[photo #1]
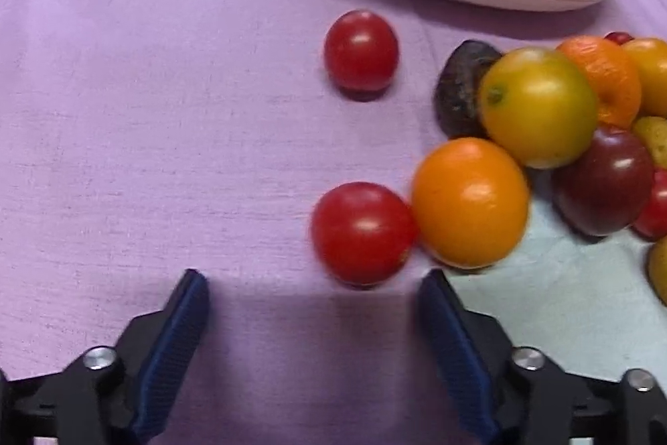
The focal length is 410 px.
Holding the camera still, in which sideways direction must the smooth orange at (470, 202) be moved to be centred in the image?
left
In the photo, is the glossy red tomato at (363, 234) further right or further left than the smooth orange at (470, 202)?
left
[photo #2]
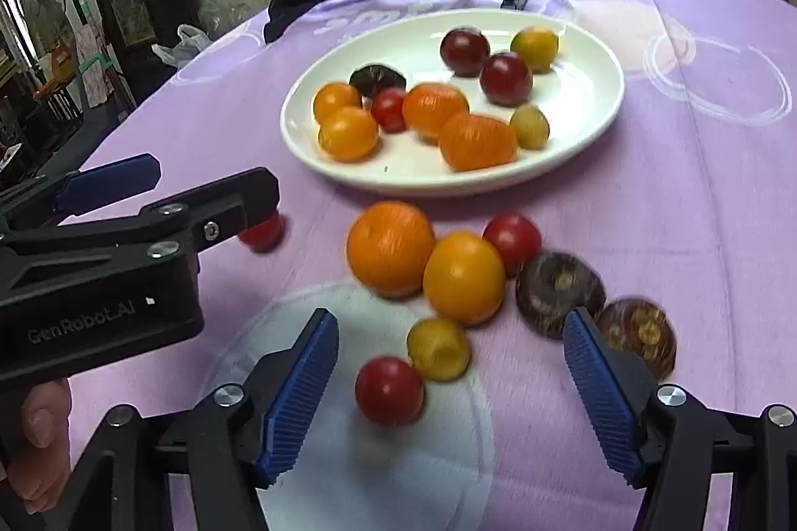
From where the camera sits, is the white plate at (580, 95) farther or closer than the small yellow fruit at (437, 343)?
farther
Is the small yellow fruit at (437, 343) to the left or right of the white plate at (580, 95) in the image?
left
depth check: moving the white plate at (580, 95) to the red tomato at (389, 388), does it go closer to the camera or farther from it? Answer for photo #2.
closer
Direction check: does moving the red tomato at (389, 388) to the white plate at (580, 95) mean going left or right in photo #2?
right
